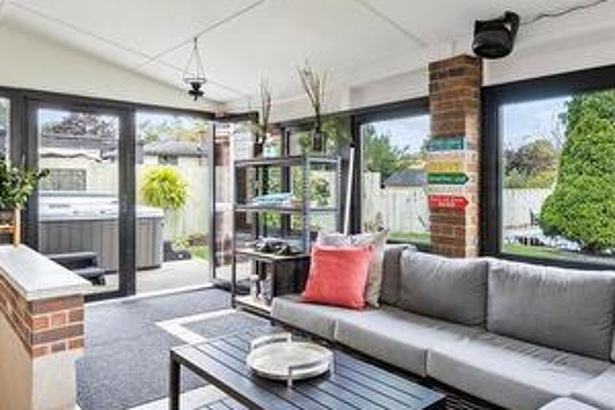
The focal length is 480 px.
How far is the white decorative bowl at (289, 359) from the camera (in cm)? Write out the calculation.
Edges: (249, 347), (330, 371)
Physical size ≈ 37.2 cm
Size in the image = √((330 - 249)² + (371 - 347)²) = 84 px
Distance from the camera = focal length · physical size / size in the image = 480 · 37.2 / 84 = 212.6 cm
